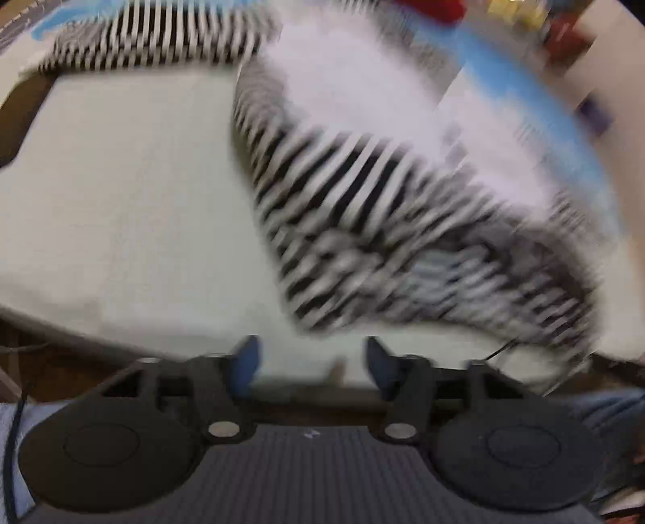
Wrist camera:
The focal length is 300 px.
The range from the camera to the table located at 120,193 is 201 millimetres.
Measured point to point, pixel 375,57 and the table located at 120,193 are 370 millimetres apart.
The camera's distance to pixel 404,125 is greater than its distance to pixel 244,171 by 69 millimetres.
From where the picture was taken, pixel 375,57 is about 343 millimetres away.
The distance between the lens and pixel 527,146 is 480 millimetres.
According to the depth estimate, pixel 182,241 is 203 millimetres from the camera.
